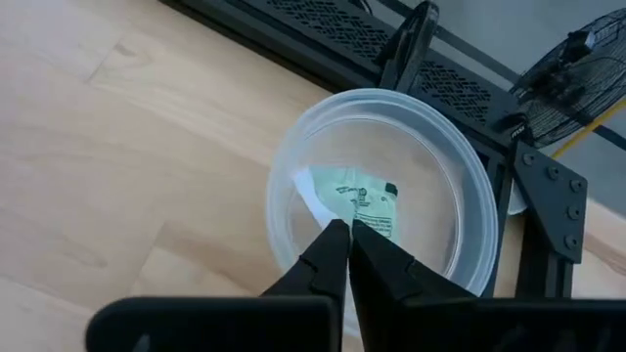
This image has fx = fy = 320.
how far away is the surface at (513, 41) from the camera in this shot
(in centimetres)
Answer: It's roughly 164.7 centimetres from the lens.
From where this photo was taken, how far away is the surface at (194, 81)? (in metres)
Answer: 0.181 metres from the camera.
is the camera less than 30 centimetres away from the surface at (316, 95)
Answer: Yep
